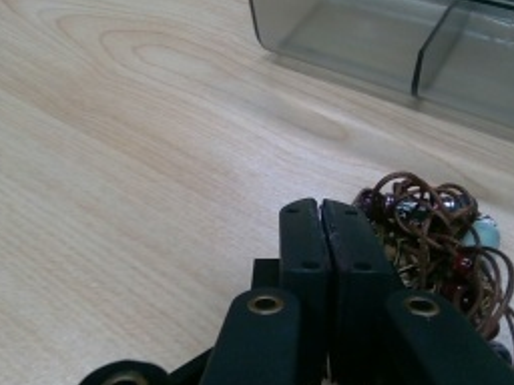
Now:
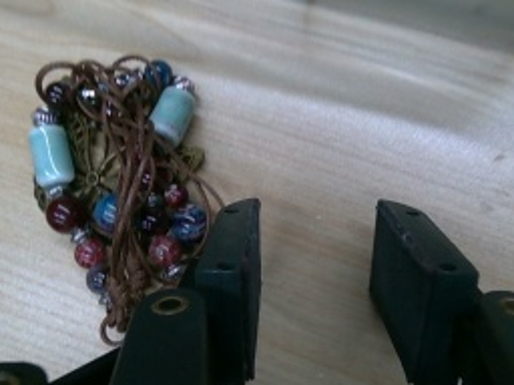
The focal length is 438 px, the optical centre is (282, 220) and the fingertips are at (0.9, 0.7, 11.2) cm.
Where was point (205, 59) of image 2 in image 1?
[495, 200]
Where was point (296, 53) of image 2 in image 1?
out of view
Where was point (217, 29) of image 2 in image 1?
[507, 177]
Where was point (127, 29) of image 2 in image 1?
[417, 163]
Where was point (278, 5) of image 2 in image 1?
out of view
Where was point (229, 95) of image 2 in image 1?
out of view
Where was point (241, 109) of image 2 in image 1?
out of view
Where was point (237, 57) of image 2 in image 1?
out of view
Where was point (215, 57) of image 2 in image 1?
[506, 201]
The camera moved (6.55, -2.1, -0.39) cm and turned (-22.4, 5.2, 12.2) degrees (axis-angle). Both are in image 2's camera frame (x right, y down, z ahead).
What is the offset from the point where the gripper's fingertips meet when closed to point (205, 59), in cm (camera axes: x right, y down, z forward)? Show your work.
Same point in image 1: (495, 200)
Lens distortion: small
With the camera's turn undone = (495, 200) rotated by (22.4, -5.2, -12.2) degrees = (441, -25)
Parallax in x = 441 - 205 = 236 px
Pixels from centre = 441 - 282 = 159 px
Depth = (focal length · move right - pixels from centre · move ahead) / parallax = (438 · 6.55 - 159 · (-0.39)) / 236 = (2868.9 - (-62.01)) / 236 = 2930.91 / 236 = 12.4 cm
Right of the camera = (x - centre x) · depth / focal length = (205 - 282) · 12.4 / 438 = -2.2 cm
Down from the camera = (y - centre y) · depth / focal length = (59 - 220) · 12.4 / 438 = -4.6 cm
Offset = (right, down, depth) - fingertips = (-2.2, -4.6, 12.4) - (0.9, 0.7, 11.2) = (-3.1, -5.3, 1.2) cm
Between the fingers? no
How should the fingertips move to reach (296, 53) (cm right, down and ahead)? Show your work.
Same point in image 1: out of view, so can't triangulate
Estimated depth ≈ 12.1 cm
Right of the camera = (x - centre x) · depth / focal length = (296 - 282) · 12.1 / 438 = 0.4 cm
Down from the camera = (y - centre y) · depth / focal length = (53 - 220) · 12.1 / 438 = -4.6 cm
Offset = (right, down, depth) - fingertips = (0.4, -4.6, 12.1) - (0.9, 0.7, 11.2) = (-0.5, -5.3, 0.9) cm
Between the fingers? no
